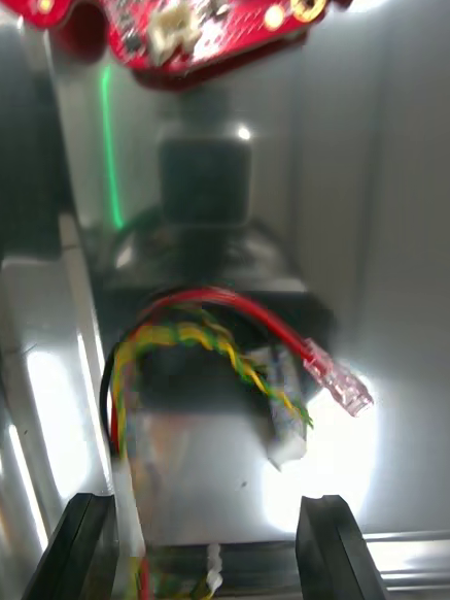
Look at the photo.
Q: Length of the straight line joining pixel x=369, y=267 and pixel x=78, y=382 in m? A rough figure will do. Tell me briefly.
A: Best guess: 0.08 meters.
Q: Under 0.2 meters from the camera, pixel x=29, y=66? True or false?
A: true
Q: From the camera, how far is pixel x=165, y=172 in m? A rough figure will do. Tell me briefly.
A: Estimated at 0.09 meters.
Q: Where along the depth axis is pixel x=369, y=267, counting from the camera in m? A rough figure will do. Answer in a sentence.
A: The depth is 0.10 meters.
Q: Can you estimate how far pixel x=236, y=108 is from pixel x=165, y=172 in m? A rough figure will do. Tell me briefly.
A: Roughly 0.02 meters in a straight line.
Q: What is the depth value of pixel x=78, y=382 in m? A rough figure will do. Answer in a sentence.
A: It's roughly 0.11 meters from the lens.
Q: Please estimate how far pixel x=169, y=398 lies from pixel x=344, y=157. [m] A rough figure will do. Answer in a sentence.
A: It comes to 0.07 meters.
